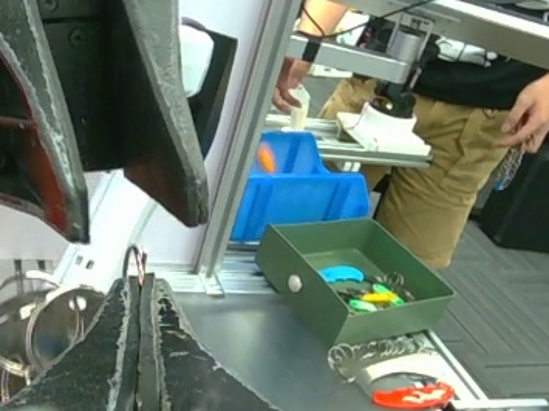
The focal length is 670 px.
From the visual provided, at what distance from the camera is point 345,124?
1493mm

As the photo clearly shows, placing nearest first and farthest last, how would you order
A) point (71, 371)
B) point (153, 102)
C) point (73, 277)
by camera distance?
point (71, 371) → point (153, 102) → point (73, 277)

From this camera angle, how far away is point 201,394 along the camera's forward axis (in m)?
0.083

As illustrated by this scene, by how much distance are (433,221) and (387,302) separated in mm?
662

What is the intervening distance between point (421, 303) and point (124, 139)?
737 mm

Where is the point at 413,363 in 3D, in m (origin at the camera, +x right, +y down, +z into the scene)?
(0.167, 0.197, 0.871)

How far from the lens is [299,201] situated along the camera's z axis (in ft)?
3.362

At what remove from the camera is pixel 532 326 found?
2.713m

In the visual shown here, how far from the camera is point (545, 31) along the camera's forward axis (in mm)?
869

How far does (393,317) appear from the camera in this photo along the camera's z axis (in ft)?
2.879

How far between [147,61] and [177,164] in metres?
0.032

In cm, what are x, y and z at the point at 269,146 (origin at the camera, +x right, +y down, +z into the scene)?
(-1.2, -9.8, 112.0)

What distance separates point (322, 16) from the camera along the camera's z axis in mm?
934

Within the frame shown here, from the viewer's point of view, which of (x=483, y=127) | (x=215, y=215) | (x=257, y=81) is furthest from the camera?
(x=483, y=127)

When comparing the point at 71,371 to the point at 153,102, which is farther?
the point at 153,102

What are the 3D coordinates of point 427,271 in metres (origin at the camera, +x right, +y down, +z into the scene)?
(0.205, 0.091, 0.976)

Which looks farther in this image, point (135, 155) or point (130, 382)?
point (135, 155)

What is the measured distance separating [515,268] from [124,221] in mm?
2862

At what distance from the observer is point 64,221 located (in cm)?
15.2

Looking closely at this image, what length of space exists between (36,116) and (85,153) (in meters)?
0.062

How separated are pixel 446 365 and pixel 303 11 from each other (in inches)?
19.62

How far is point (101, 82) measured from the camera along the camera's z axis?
215mm

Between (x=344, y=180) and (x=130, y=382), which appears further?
(x=344, y=180)
